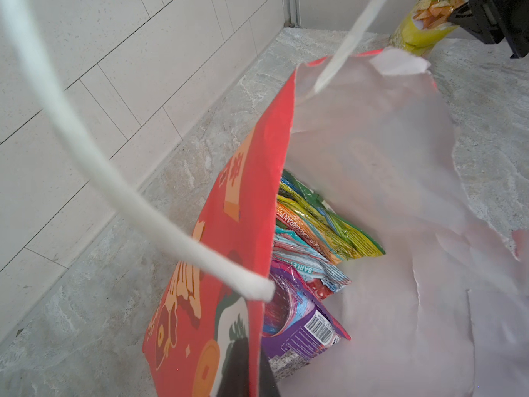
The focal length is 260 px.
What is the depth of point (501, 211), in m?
0.327
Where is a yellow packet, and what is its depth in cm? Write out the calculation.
Position in the image: (424, 26)
Edge pixels: (415, 4), (449, 33)
Size in pixels = √((449 - 415)² + (33 - 4)²) = 45 px
True size ≈ 7.1 cm
Distance from the camera = focal length × true size / size in pixels = 260 × 7.1 / 45 = 41.0 cm
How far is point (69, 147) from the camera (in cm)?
42.5
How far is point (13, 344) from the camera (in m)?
0.410
